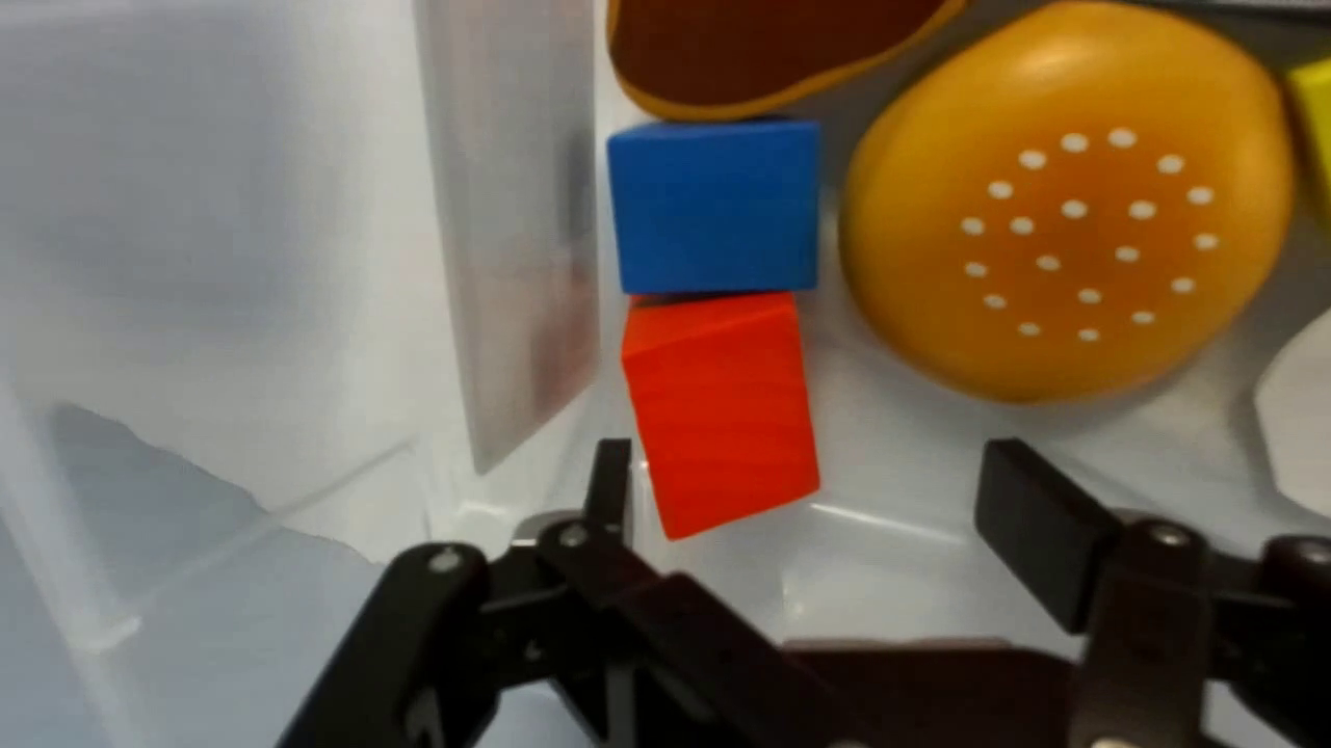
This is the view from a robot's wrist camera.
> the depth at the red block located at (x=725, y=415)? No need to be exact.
5 inches
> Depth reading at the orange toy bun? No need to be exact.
5 inches
